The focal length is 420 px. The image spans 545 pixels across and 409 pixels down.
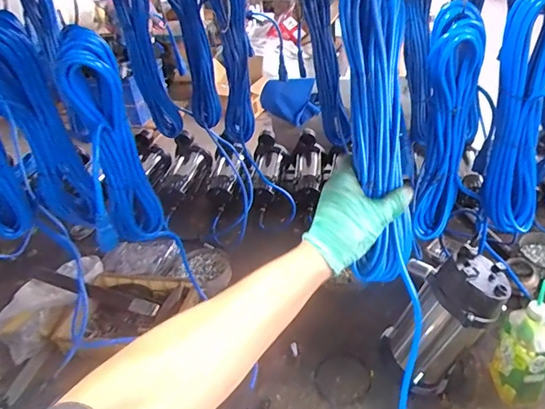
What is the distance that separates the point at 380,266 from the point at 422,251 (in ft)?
2.026

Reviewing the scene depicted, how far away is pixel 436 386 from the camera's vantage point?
0.761 m

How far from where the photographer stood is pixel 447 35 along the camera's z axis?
44.9 cm

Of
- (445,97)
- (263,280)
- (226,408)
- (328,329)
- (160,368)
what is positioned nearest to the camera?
(160,368)

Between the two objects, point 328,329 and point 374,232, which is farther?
point 328,329

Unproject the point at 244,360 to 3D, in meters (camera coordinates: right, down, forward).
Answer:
(-0.022, 0.150, 0.437)

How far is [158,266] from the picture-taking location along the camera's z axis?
1114 mm

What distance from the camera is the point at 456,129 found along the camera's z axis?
1.823ft

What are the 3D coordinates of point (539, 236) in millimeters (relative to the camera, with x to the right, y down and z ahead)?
(713, 87, 1030)

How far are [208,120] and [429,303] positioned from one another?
2.098 ft

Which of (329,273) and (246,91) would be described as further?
(246,91)

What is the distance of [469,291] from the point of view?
64.6cm

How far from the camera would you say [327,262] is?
0.456 m

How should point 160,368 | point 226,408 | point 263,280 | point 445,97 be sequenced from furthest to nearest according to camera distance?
point 226,408
point 445,97
point 263,280
point 160,368

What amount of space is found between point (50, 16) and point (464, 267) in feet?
3.146

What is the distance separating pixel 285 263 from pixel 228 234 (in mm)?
751

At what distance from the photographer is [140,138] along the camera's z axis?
138.6cm

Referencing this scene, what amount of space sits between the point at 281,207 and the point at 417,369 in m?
0.660

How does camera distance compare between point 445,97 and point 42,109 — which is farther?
point 42,109

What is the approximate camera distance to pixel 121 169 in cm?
67.0

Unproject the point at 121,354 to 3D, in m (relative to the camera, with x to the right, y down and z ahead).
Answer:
(-0.128, 0.130, 0.415)

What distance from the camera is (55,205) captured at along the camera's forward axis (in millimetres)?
758

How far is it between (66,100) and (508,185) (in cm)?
63.9
